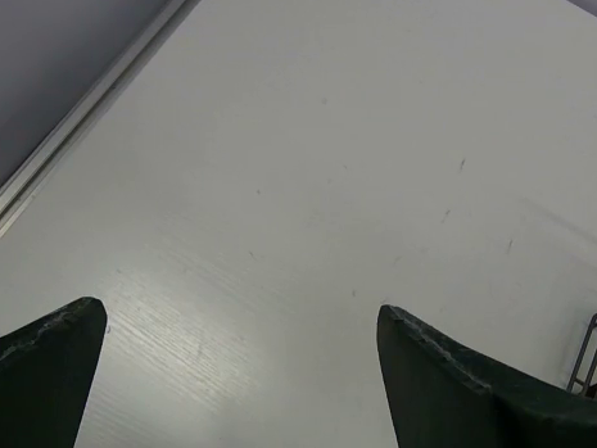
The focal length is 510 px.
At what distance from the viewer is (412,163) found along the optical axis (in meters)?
0.47

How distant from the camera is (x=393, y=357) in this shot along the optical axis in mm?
131

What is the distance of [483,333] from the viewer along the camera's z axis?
1.413 feet

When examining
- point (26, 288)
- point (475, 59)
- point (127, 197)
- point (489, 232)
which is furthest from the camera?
point (475, 59)

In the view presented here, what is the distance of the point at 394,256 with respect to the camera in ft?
1.44

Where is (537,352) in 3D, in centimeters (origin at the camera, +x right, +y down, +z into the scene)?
(20.1, 10.9, 43.5)

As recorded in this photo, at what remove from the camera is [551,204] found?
492 millimetres

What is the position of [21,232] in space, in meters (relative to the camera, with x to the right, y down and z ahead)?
(-0.218, 0.007, 0.379)

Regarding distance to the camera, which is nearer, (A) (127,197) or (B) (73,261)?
(B) (73,261)

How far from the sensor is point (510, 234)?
1.544 feet

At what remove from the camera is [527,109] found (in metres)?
0.53

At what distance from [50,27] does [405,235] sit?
1.094 ft

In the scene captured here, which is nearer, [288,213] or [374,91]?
[288,213]

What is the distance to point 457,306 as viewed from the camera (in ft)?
1.43

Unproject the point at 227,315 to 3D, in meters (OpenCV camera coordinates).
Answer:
(-0.056, 0.072, 0.391)

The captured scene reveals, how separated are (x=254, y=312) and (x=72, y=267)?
14.7 cm

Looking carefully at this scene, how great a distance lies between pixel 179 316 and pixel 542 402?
13.16 inches

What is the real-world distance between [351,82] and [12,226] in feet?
1.07

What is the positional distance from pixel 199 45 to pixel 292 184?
16.0cm

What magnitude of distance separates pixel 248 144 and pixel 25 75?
18.6 centimetres

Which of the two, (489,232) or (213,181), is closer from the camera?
(213,181)

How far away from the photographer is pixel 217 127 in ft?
1.47

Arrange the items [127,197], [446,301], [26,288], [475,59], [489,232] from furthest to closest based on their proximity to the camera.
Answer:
[475,59], [489,232], [446,301], [127,197], [26,288]
